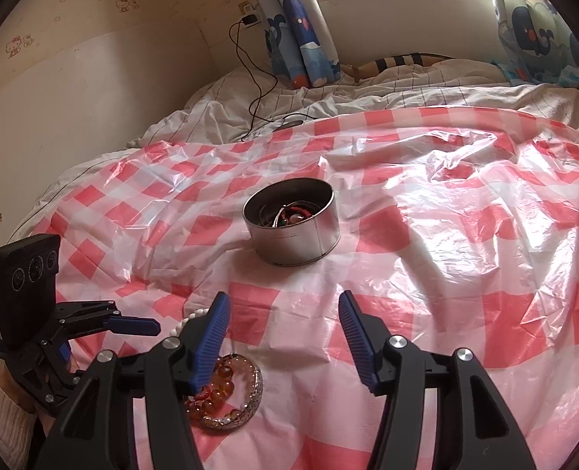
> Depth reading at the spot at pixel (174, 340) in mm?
Estimated at 74 mm.
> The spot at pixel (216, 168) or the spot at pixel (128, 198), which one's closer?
The spot at pixel (128, 198), it seems.
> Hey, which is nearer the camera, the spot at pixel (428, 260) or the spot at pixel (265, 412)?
That's the spot at pixel (265, 412).
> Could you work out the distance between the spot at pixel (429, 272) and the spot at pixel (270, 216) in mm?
About 182 mm apart.
